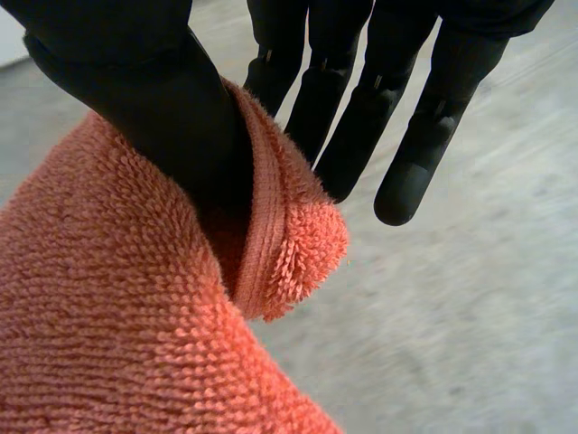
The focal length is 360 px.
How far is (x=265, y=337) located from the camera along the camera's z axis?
0.545m

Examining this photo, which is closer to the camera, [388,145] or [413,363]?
[413,363]

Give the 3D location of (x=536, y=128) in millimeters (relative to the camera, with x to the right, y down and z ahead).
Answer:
(503, -171, 708)

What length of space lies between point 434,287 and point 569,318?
220 millimetres

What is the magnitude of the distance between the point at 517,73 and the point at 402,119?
299 millimetres

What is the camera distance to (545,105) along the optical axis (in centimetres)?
73.2

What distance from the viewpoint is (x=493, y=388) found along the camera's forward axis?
52.8cm

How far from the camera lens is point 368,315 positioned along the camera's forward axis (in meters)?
0.563

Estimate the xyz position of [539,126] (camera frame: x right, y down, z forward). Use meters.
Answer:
(0.513, -0.178, 0.712)

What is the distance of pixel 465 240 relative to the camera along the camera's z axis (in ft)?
2.015

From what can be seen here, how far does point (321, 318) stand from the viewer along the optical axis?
21.98 inches

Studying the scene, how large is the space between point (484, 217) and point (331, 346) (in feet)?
1.172

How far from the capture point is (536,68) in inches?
30.28

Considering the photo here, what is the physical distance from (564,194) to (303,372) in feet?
1.886

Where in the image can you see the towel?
[118, 326]

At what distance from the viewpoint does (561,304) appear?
0.578 metres
